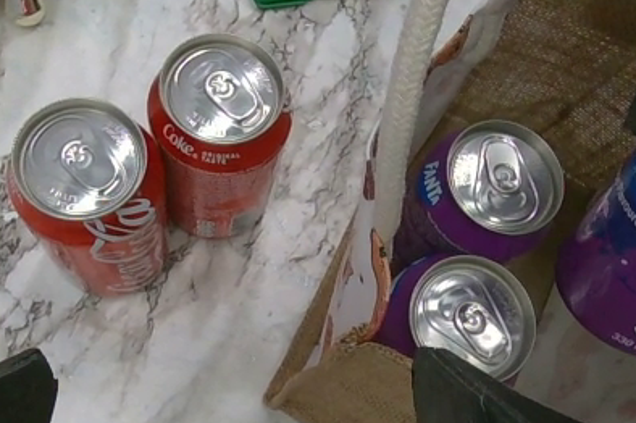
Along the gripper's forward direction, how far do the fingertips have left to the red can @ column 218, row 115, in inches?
5.7
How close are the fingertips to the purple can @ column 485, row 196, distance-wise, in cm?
16.9
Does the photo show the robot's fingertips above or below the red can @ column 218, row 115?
Below
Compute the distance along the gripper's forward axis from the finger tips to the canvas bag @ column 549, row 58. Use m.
0.209
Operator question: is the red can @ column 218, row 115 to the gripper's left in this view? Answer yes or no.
Yes
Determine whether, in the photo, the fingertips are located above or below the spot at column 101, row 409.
Above
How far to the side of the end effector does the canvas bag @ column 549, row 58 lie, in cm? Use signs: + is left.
-15.5
